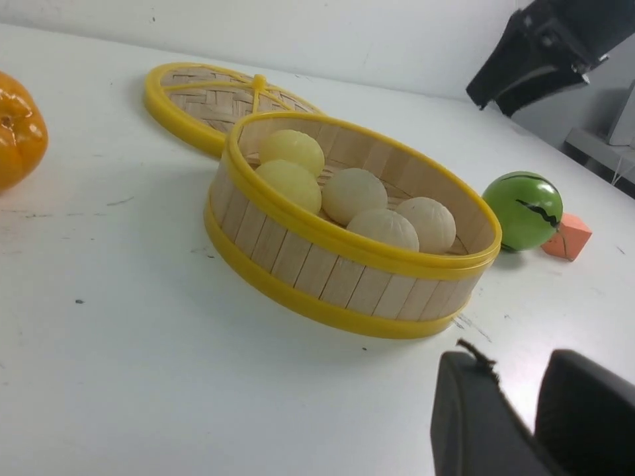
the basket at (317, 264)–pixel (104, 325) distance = 0.133 m
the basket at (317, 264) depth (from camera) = 0.375 m
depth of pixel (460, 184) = 0.522 m
